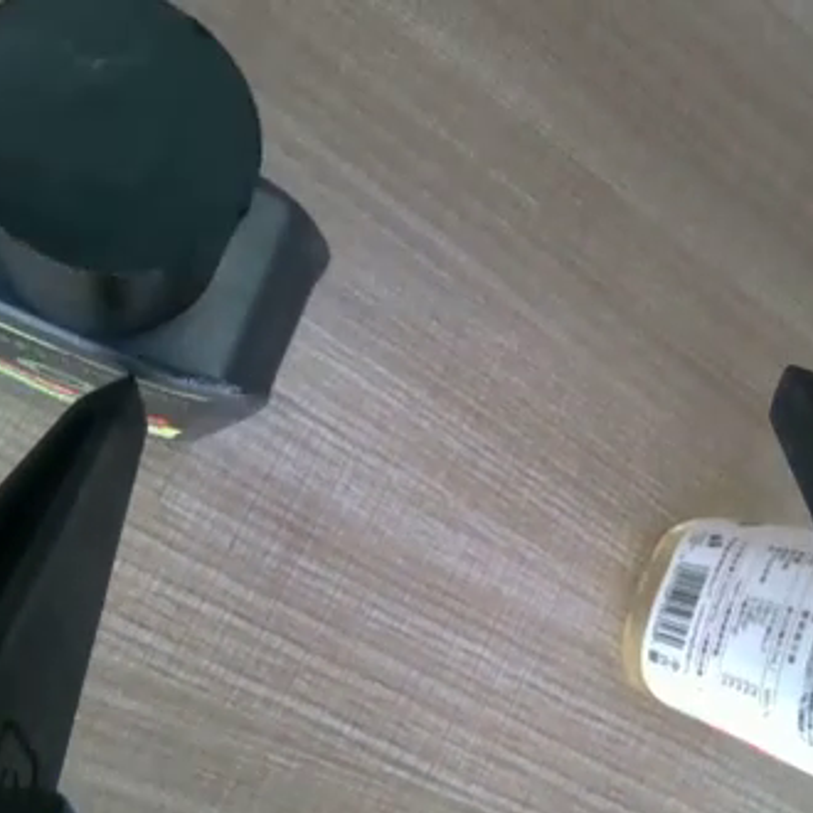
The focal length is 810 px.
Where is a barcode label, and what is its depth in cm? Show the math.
Pixel: (676, 614)
Edges: (665, 647), (691, 565)
Apparent span = √((691 − 665)² + (647 − 565)²) = 86 px
Physical span ≈ 2.6 cm
Distance = focal length × physical span ÷ apparent span = 810 × 2.6 ÷ 86 = 24.5 cm
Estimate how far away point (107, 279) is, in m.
0.09
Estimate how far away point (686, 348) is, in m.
0.28
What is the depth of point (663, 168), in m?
0.27
